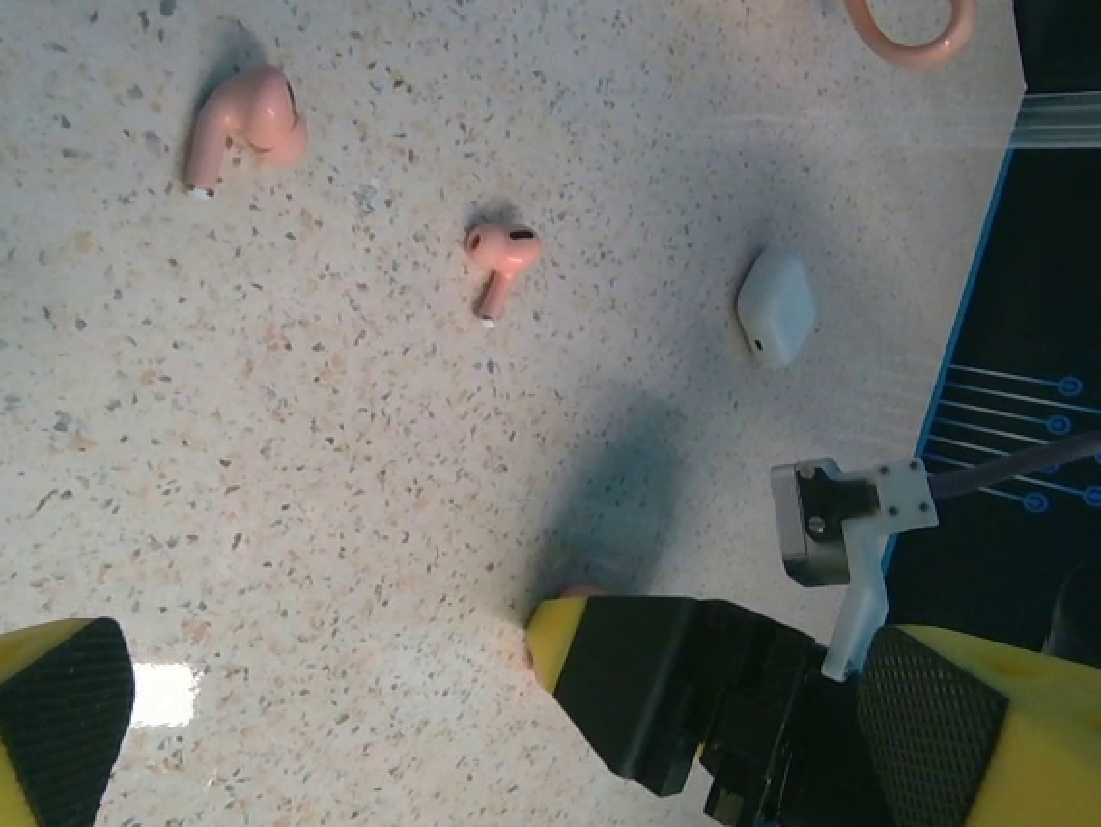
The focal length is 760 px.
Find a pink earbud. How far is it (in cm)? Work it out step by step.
Location: (254, 107)
Edges: (192, 148), (294, 108)
Span in pixels = √((294 − 192)² + (148 − 108)²) = 110 px
Actual span ≈ 2.4 cm
Distance = focal length × actual span ÷ span in pixels = 760 × 2.4 ÷ 110 = 16.6 cm
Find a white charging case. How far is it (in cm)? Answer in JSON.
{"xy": [777, 310], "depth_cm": 35.3}
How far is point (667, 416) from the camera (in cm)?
33.7
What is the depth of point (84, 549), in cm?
16.4
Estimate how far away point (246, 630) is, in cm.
19.9
